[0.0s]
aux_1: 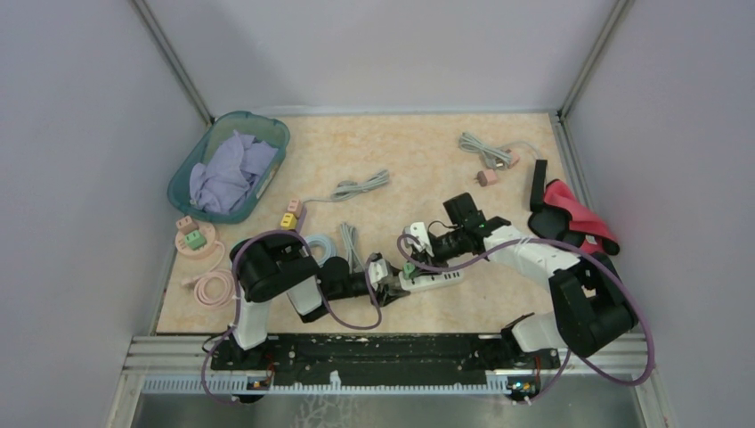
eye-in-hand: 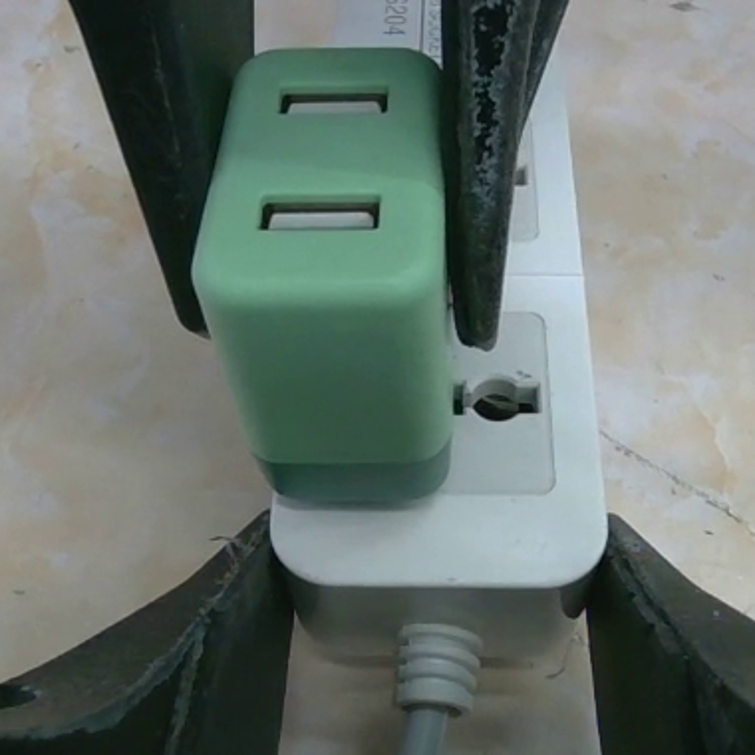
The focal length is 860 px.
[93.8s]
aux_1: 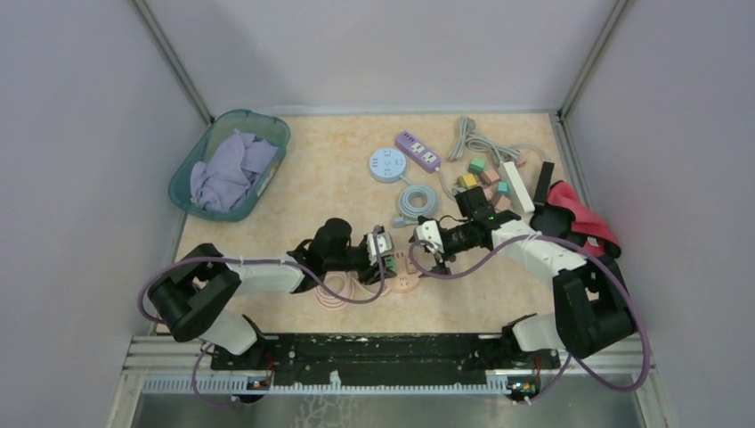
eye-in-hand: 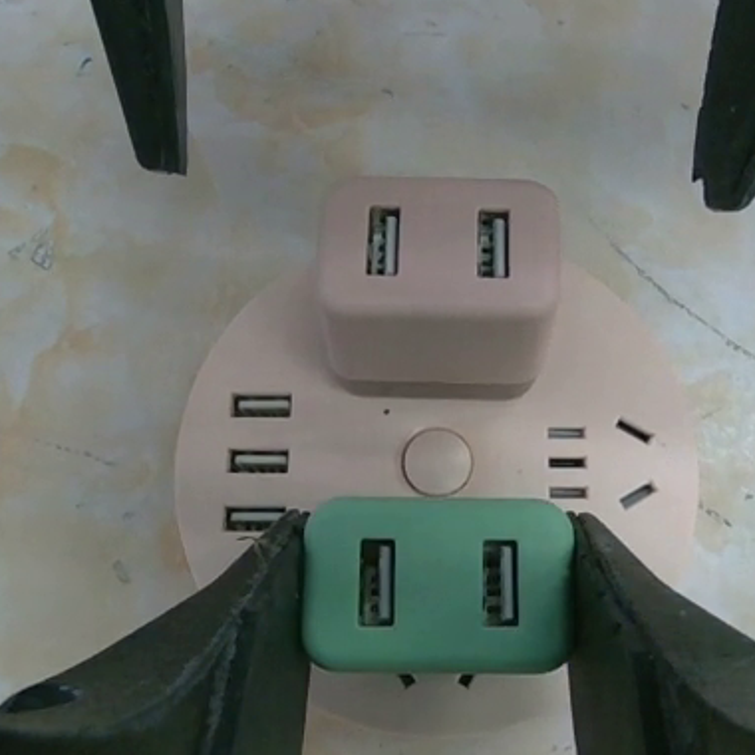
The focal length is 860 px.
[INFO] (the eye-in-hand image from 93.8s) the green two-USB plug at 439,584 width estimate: 2.5 centimetres.
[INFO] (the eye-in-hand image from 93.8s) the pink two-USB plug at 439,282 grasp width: 3.8 centimetres.
